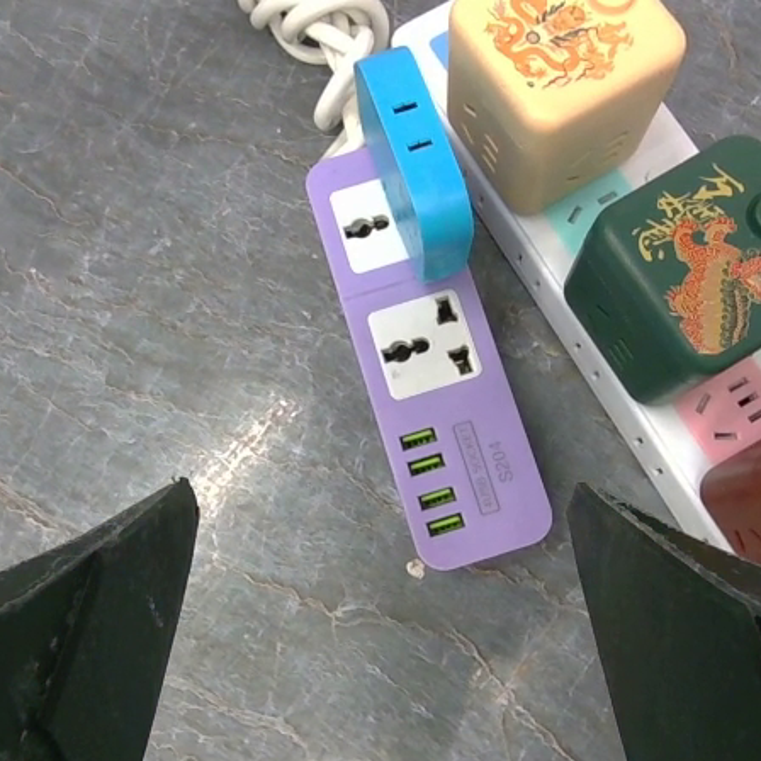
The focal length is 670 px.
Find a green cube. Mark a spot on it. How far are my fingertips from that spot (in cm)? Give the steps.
Where the fingertips would meet: at (382, 502), depth ≈ 14.9 cm
Green cube: at (717, 255), depth ≈ 18.1 cm
Ahead = object depth - fingertip depth = 18.1 - 14.9 = 3.2 cm
Right of the fingertips ≈ 9.1 cm
Down from the fingertips ≈ -6.3 cm
Distance = √(ahead² + right² + down²) = √(3.2² + 9.1² + (-6.3)²) = 11.5 cm
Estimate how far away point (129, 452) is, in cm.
27.0
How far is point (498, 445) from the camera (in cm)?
23.1
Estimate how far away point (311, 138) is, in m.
0.293
